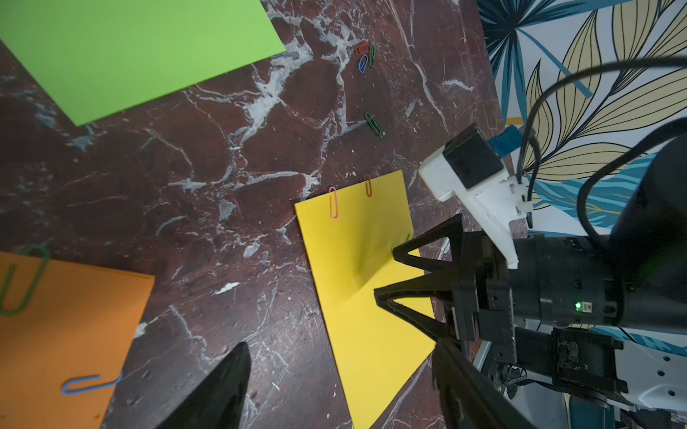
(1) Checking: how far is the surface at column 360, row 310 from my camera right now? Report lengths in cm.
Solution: about 23.7 centimetres
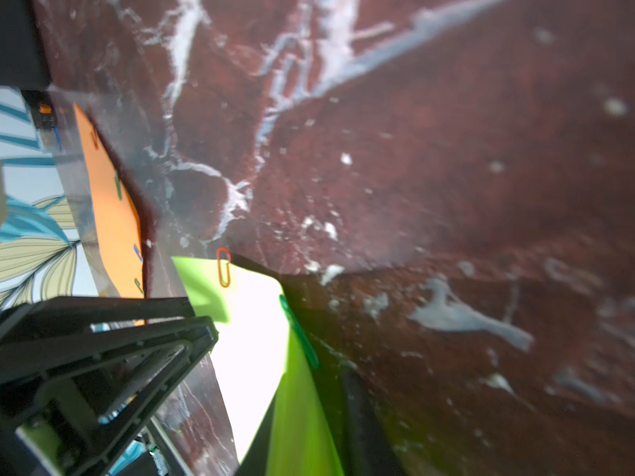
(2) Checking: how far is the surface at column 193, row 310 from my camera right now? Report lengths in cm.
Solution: about 16.4 centimetres
